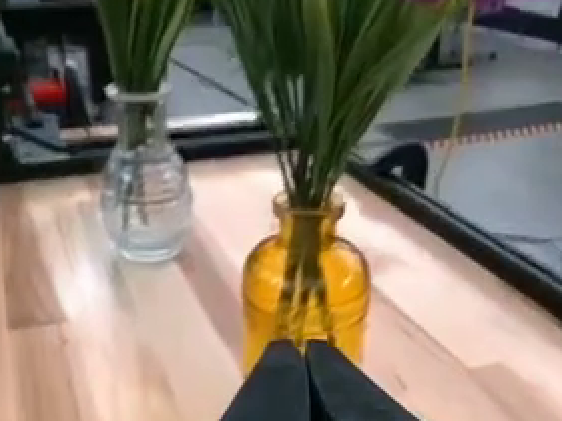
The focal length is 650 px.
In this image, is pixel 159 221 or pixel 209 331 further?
pixel 159 221

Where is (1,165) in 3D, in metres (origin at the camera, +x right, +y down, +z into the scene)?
(-0.297, -0.048, 0.673)

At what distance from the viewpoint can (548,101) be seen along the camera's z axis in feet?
14.743

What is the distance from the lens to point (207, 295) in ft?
1.554

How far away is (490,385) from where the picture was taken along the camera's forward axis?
1.273ft

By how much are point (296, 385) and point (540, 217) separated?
9.461 ft

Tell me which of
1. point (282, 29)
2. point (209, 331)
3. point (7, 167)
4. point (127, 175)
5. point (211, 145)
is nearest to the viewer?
point (282, 29)

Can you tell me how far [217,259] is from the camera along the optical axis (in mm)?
526

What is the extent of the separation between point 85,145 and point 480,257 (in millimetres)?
454

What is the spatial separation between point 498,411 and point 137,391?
0.677ft

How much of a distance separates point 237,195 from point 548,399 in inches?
14.49

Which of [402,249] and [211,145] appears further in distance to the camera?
[211,145]

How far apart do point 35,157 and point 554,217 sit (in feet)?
8.179

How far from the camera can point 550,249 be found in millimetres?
2490

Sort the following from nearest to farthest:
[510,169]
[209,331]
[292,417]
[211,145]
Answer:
[292,417], [209,331], [211,145], [510,169]

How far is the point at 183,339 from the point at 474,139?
350.5 cm

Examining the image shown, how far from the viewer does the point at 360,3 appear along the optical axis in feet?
0.767

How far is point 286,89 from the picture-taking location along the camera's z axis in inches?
10.58

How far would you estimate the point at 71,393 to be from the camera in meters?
0.363

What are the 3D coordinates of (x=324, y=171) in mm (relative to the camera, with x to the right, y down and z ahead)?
(18, -16, 282)

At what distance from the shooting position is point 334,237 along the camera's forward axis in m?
0.307

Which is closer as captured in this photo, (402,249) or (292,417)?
(292,417)

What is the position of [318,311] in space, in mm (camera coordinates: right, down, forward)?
(17, 48, 302)
